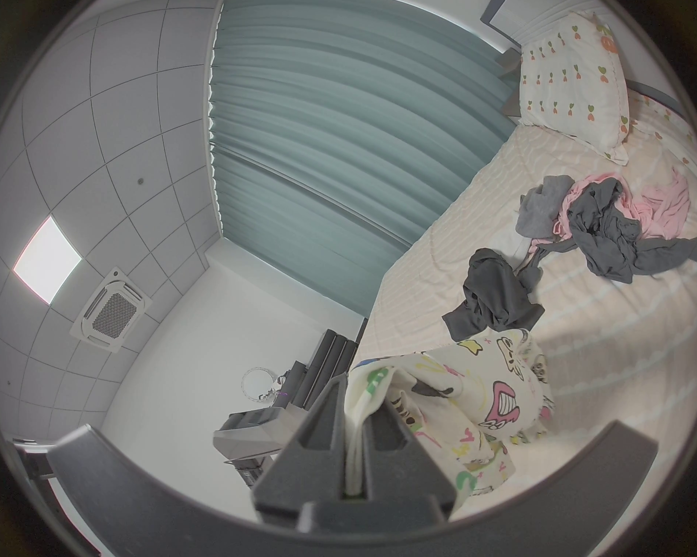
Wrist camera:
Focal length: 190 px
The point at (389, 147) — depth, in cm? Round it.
Somewhere near 122 centimetres.
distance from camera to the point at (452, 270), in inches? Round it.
Close to 29 inches.
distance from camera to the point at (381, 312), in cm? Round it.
It's roughly 136 centimetres from the lens.
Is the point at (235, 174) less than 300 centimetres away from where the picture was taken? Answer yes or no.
Yes
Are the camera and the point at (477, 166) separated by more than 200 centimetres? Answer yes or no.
No
